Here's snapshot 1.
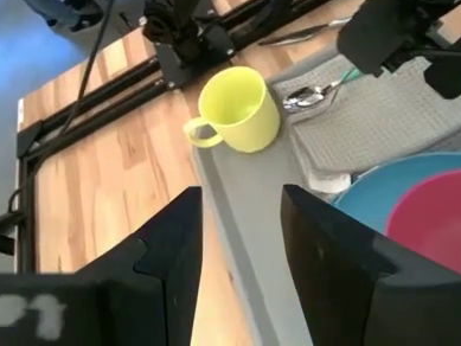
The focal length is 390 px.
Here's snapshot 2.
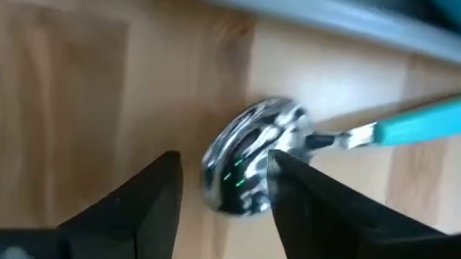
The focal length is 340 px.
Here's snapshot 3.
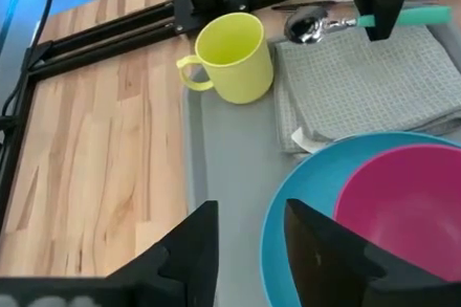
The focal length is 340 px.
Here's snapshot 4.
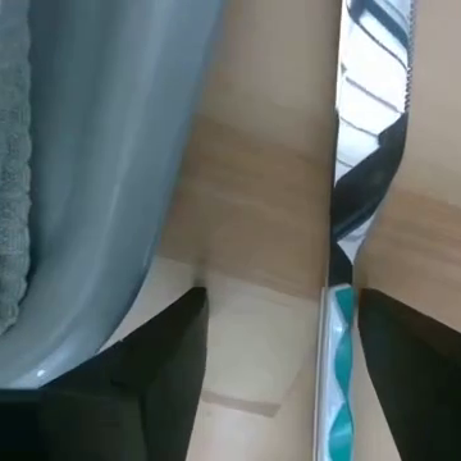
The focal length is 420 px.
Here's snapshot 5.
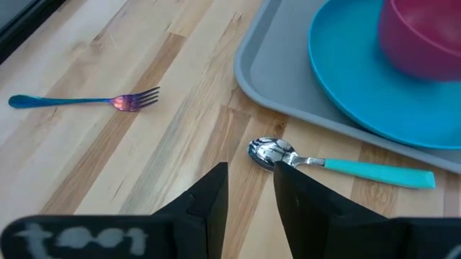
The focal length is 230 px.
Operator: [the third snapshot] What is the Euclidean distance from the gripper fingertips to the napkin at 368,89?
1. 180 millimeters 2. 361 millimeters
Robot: 2. 361 millimeters
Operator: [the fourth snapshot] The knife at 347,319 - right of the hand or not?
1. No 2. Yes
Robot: 2. Yes
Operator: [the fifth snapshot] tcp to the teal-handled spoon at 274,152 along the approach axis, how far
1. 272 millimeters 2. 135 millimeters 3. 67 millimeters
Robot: 2. 135 millimeters
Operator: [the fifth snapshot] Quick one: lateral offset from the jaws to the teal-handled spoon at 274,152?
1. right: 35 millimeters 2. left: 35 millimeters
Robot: 1. right: 35 millimeters
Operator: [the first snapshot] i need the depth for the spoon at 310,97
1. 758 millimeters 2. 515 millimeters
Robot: 2. 515 millimeters
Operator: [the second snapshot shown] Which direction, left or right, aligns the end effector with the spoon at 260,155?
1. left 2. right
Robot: 2. right
